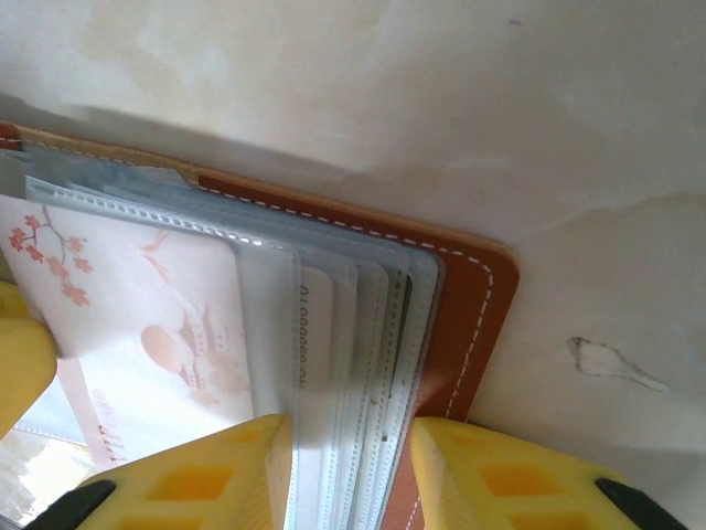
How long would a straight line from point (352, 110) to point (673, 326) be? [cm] 5.9 cm.
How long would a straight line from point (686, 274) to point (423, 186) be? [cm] 4.0 cm.
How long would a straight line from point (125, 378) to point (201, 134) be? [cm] 6.6 cm.
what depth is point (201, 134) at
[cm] 7.8 cm.
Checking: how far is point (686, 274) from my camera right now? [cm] 6.1 cm.
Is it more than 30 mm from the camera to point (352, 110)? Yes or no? Yes.
